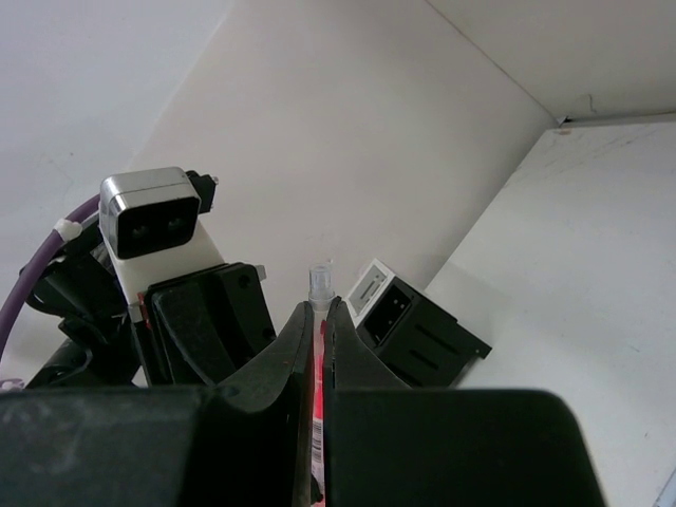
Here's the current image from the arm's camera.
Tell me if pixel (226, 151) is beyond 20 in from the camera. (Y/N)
Y
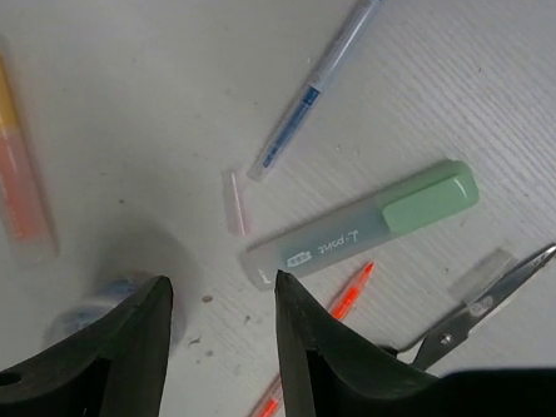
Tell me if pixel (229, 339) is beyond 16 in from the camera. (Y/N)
N
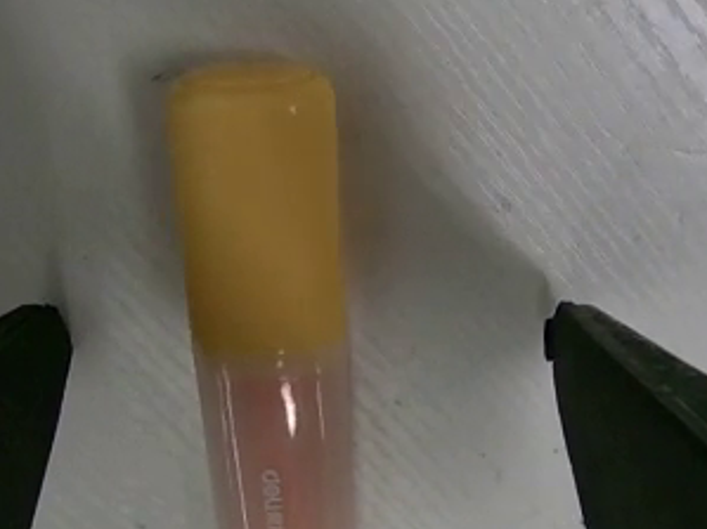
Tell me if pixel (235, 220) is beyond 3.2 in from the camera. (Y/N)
Y
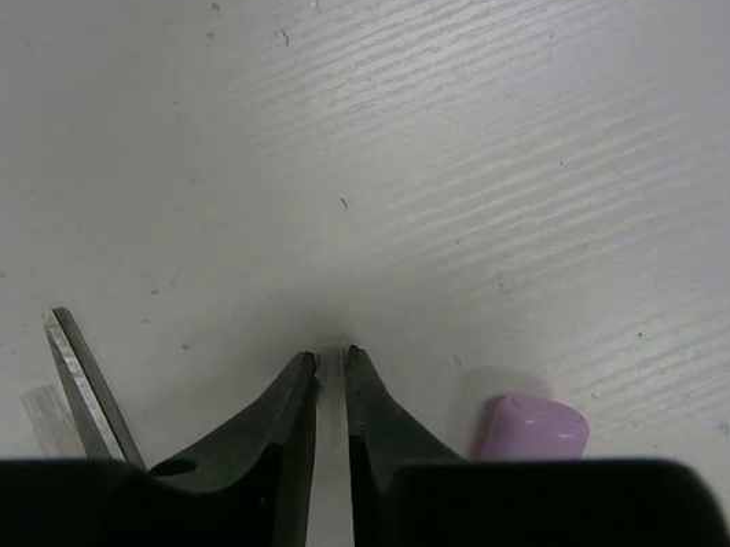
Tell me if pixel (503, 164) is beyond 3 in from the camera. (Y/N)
Y
